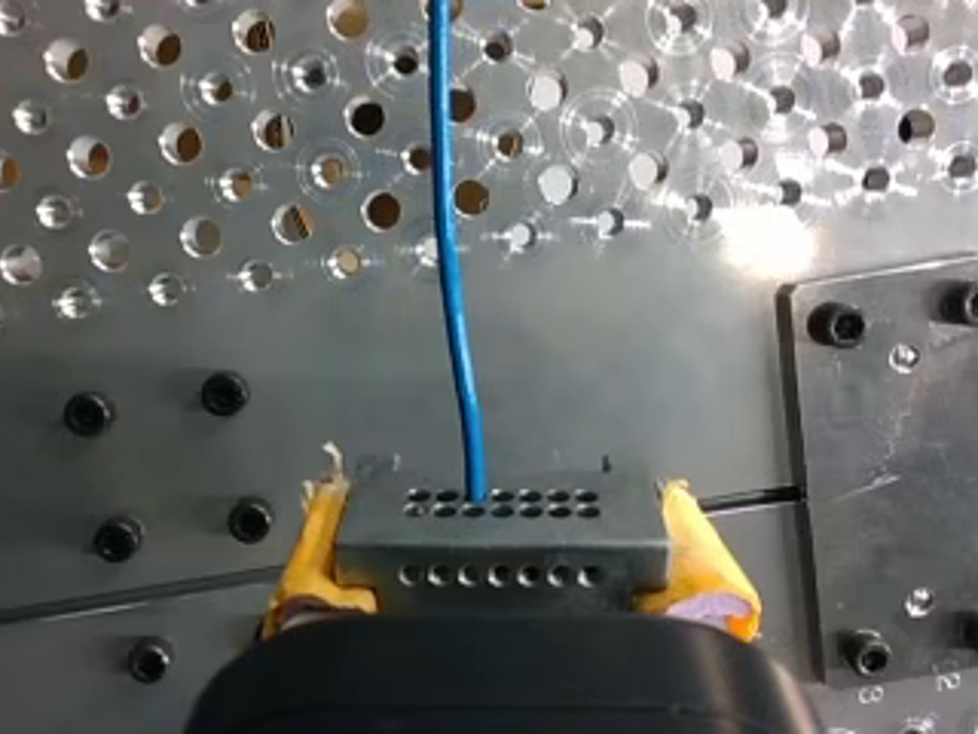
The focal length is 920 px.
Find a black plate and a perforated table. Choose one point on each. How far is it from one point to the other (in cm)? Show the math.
Black plate: at (906, 460), depth ≈ 21.7 cm
Perforated table: at (65, 197), depth ≈ 20.1 cm
Difference across the image ≈ 19.9 cm
Depth difference = 21.7 − 20.1 = 1.6 cm
Straight-line distance = √(difference across the image² + depth difference²) = √(19.9² + 1.6²) = 20.0 cm
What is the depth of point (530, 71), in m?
0.200
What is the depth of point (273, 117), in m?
0.202
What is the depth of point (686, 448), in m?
0.218
